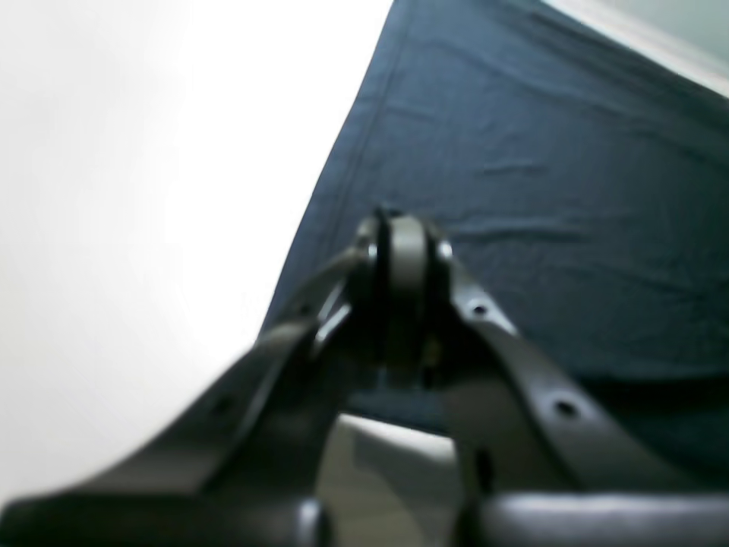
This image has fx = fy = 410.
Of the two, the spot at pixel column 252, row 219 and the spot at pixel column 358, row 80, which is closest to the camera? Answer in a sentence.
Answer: The spot at pixel column 252, row 219 is closer to the camera.
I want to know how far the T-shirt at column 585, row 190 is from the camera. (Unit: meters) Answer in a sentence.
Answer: The T-shirt at column 585, row 190 sits about 0.341m away.
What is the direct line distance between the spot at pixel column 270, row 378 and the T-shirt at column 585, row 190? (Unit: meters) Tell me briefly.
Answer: Approximately 0.353m.
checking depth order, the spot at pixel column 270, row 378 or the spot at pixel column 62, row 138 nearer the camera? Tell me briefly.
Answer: Closer: the spot at pixel column 270, row 378
